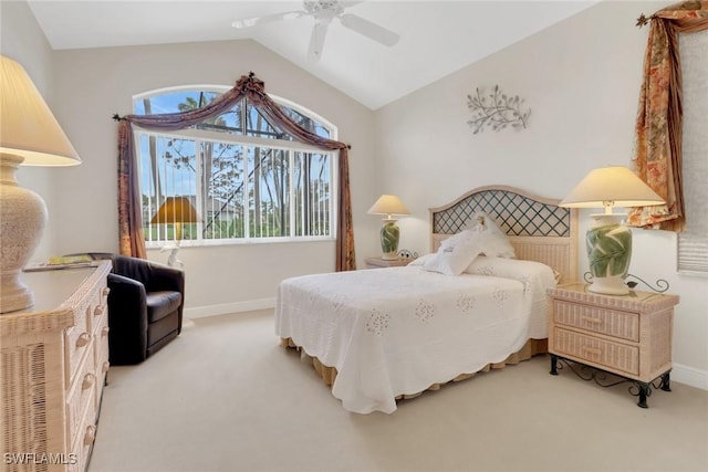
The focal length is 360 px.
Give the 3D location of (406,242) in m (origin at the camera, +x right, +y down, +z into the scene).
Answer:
(0.75, 0.10, 5.12)

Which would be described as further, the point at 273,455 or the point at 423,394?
the point at 423,394

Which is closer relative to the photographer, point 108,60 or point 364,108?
point 108,60

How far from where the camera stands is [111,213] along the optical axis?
3.94 meters

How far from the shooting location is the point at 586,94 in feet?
9.93

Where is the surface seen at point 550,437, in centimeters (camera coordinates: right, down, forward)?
(104, 107, 189)

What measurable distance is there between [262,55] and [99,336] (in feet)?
13.5

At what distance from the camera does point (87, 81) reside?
3801 mm

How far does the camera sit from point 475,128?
4020 mm

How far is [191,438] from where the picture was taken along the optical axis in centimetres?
192

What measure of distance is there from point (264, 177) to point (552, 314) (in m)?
3.84

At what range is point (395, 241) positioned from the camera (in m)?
4.76

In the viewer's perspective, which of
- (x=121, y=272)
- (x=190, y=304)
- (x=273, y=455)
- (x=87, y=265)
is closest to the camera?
(x=273, y=455)

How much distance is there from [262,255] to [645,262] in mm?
4053

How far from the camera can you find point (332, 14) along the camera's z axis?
113 inches

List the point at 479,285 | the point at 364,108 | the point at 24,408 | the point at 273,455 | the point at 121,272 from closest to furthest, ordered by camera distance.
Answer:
the point at 24,408 < the point at 273,455 < the point at 479,285 < the point at 121,272 < the point at 364,108

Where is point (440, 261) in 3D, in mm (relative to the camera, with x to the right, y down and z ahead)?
(813, 238, 3348)

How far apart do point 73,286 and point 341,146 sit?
432cm

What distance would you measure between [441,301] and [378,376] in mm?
688

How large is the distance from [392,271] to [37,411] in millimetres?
2760

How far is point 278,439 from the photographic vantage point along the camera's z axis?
1.91 metres

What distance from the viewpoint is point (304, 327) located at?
9.15 feet

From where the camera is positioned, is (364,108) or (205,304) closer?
(205,304)
